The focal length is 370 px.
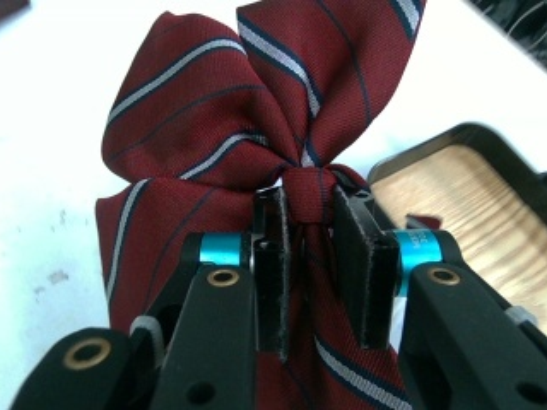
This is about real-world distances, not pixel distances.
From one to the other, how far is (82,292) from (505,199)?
240 mm

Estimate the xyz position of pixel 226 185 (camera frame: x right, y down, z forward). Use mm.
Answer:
(-12, -5, 94)

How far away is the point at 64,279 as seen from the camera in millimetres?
180

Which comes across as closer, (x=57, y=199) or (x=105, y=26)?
(x=57, y=199)

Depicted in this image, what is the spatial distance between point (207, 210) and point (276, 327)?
0.103ft

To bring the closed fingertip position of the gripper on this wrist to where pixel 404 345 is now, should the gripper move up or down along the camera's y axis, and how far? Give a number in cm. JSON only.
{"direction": "down", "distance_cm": 2.1}

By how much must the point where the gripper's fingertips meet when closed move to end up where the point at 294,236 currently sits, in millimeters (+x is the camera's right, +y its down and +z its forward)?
(-3, 1, -24)

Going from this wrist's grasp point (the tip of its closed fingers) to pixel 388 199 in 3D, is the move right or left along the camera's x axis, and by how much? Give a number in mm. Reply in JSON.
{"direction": "right", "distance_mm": 58}

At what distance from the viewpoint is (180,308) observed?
0.069 m

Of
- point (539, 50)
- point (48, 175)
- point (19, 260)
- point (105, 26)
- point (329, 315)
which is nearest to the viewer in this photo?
point (329, 315)

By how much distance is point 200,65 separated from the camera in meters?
0.091

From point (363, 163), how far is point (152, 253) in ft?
0.567

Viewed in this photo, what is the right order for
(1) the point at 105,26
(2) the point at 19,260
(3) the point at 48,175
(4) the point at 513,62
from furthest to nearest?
1. (4) the point at 513,62
2. (1) the point at 105,26
3. (3) the point at 48,175
4. (2) the point at 19,260

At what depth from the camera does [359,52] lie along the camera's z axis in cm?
8.7

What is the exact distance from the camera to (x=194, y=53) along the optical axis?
0.301ft

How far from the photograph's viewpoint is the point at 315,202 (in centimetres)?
8.8

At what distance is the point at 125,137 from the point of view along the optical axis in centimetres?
9.6

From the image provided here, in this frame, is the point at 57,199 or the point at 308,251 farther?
the point at 57,199

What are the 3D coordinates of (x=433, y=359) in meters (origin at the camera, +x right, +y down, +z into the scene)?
(0.028, 0.027, 0.065)

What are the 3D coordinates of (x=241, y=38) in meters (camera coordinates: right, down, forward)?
(-0.008, -0.043, 0.096)

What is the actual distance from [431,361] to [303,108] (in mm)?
62

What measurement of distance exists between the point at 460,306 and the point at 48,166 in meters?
0.220

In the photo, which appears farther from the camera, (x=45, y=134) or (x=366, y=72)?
(x=45, y=134)

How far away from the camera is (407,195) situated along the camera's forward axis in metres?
0.216

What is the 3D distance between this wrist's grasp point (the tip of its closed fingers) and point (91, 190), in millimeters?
143

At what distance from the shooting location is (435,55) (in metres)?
0.293
